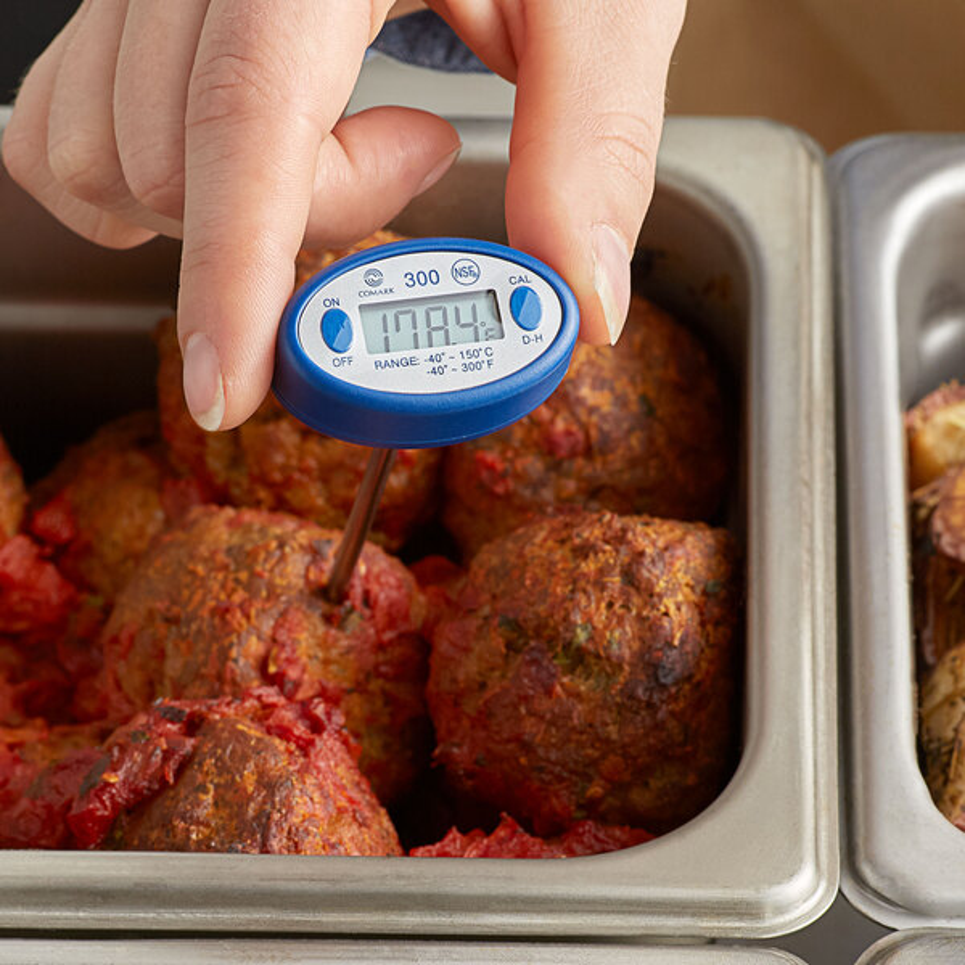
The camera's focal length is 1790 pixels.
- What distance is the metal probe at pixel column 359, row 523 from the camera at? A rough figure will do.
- 12 in.
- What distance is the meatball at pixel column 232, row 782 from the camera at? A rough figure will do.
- 11 in.
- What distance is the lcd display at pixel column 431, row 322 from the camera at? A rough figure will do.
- 10 in.
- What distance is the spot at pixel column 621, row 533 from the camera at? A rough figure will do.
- 12 in.
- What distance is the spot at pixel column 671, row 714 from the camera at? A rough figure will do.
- 11 in.
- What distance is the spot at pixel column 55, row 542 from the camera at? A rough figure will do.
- 14 in.
